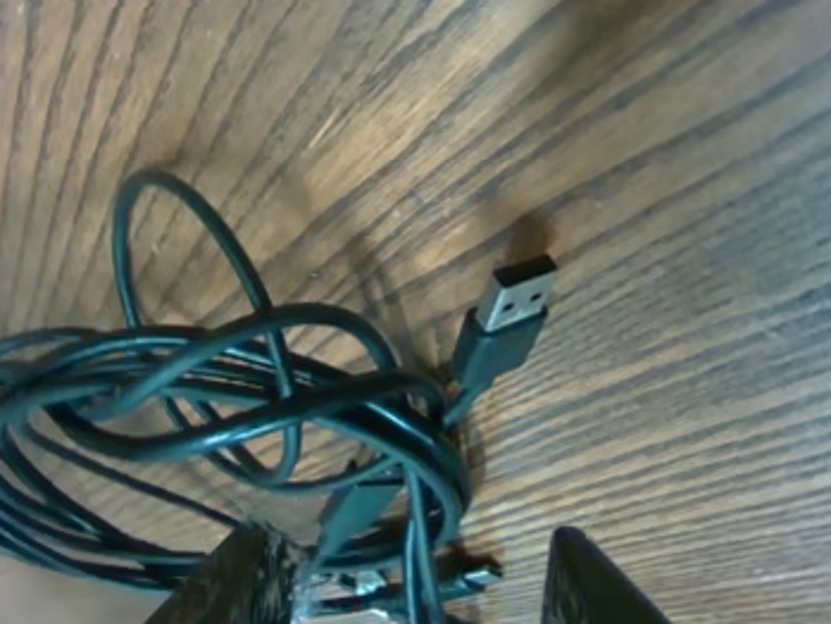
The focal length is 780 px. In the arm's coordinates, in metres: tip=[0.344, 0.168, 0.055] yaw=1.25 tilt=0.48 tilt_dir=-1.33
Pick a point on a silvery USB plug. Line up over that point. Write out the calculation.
Silvery USB plug: pixel (517, 301)
Going straight down, the gripper lands at: (570, 274)
Offset right in the picture ≈ -0.007 m
Offset up in the picture ≈ -0.003 m
Picture right, in the arm's axes = (cos(yaw), sin(yaw)) = (cos(1.25), sin(1.25)) = (0.315, 0.949)
Picture up, in the arm's axes = (-sin(yaw), cos(yaw)) = (-0.949, 0.315)
Move = offset right * picture right + offset up * picture up = -0.007 * (0.315, 0.949) + (-0.003) * (-0.949, 0.315) = (0.001, -0.008) m
Goal = tip + move = (0.344, 0.168) + (0.001, -0.008) = (0.345, 0.160) m
Length of the move = sqrt(0.001^2 + (-0.008)^2) = 0.008 m
Lined up already (within 0.02 m)? 0.008 < 0.02, so yes
